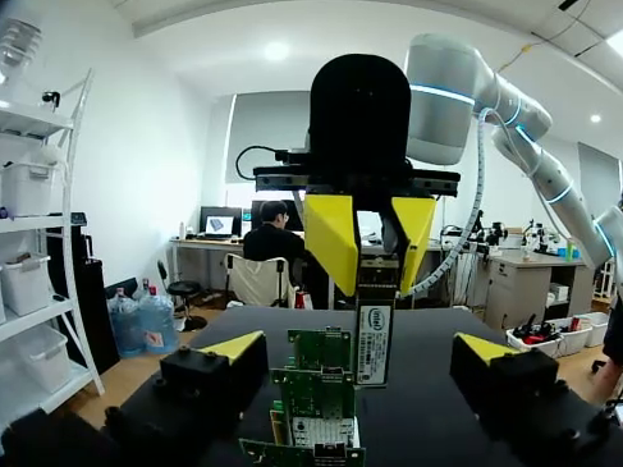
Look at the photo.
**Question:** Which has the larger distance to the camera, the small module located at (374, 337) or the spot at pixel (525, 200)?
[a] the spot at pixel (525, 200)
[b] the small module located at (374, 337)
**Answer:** [a]

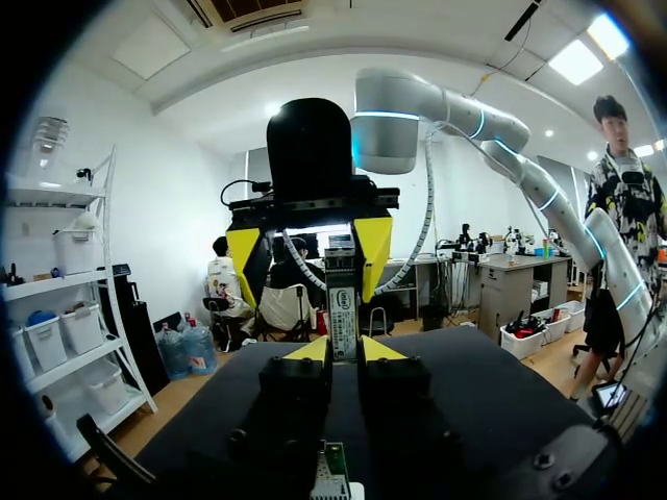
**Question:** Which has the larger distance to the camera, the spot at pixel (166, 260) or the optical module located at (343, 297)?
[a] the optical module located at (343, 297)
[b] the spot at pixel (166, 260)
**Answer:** [b]

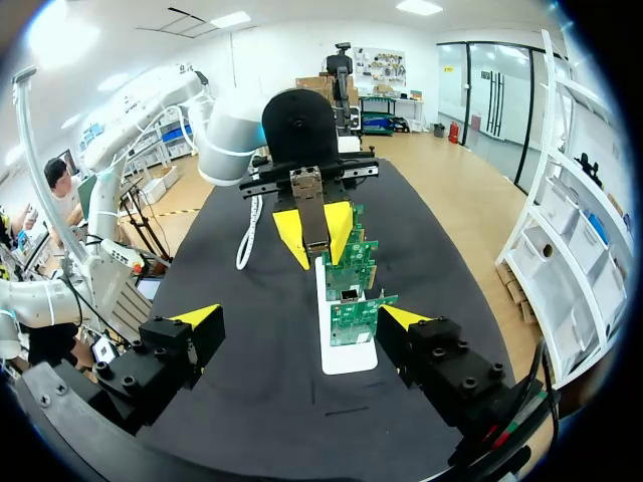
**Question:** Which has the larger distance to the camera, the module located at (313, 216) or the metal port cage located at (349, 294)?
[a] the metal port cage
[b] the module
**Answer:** [a]

